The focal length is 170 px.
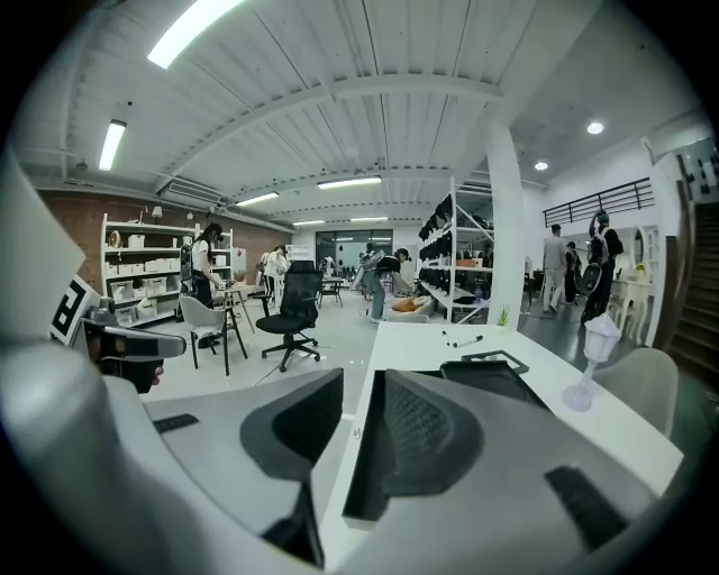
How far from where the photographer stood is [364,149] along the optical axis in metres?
2.401

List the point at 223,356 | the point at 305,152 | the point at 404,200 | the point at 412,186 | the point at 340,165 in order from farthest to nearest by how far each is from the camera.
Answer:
the point at 404,200
the point at 412,186
the point at 340,165
the point at 305,152
the point at 223,356

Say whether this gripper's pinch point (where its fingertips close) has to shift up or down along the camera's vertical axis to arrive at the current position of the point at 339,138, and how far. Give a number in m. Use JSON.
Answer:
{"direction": "up", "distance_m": 2.339}

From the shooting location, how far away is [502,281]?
1.454 metres

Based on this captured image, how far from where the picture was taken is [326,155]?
2.541 m

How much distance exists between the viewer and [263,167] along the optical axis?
2.666 metres

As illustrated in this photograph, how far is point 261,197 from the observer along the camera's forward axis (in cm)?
326.5

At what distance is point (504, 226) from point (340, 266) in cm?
460.1

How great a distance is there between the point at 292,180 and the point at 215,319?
345.2 cm

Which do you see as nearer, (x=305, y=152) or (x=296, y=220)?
(x=305, y=152)

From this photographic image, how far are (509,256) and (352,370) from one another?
6.477 ft

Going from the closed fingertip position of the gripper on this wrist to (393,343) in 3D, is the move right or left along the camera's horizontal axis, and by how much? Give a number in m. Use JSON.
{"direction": "right", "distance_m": 0.110}

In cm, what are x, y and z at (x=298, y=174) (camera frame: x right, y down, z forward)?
(-140.8, -244.1, 313.5)

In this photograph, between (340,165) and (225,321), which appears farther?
(340,165)

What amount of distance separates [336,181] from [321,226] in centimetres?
261.6

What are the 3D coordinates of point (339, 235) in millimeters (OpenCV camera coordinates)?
(-767, -1694, 5315)

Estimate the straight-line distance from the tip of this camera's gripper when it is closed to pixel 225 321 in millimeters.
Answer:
1829

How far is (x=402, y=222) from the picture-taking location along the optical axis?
5.029m

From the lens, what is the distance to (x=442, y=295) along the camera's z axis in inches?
85.95

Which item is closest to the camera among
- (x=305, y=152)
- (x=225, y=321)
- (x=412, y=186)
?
(x=225, y=321)

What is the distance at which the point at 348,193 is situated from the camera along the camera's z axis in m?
4.235

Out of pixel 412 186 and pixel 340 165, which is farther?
pixel 412 186

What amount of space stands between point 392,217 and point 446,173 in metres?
2.301

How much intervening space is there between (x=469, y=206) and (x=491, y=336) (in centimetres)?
214.5

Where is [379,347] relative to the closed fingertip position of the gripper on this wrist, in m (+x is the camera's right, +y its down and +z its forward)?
(0.057, 0.141, 0.423)

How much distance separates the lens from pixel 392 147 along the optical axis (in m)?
2.309

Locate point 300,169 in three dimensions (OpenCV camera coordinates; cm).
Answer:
(-127.3, -239.8, 290.4)
